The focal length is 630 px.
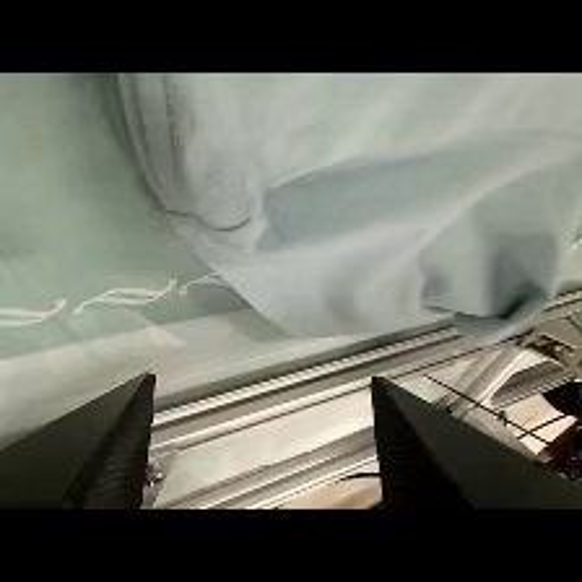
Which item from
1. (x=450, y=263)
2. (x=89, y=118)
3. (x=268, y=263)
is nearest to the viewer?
(x=89, y=118)

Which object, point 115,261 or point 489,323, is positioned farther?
point 489,323

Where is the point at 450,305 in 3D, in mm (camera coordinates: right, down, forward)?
(91, 2, 315)

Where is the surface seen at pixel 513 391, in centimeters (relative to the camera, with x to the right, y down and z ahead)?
(21.1, 7.9, 54.5)

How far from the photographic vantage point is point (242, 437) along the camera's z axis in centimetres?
33.3

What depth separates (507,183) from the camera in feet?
0.851

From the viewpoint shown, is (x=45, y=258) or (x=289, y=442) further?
(x=289, y=442)

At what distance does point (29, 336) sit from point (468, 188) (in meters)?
0.172

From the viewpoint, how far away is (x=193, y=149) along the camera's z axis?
0.521ft

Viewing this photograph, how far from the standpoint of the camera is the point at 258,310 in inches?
9.36

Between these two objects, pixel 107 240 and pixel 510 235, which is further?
pixel 510 235

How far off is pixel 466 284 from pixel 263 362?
109 mm

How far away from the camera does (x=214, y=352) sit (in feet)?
0.814

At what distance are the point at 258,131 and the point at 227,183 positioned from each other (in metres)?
0.017

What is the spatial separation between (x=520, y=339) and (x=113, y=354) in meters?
0.287

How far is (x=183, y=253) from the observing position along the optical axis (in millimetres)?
192

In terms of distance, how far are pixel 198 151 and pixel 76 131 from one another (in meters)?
0.032

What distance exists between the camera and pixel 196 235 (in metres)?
0.188

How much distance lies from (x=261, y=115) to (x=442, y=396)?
35.0cm

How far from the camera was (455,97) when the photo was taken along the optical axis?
0.202 metres

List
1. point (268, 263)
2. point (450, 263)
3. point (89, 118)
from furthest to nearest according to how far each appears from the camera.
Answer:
1. point (450, 263)
2. point (268, 263)
3. point (89, 118)

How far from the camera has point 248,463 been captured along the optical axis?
0.370m

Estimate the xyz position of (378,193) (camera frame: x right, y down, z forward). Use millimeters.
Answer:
(37, -38, 217)
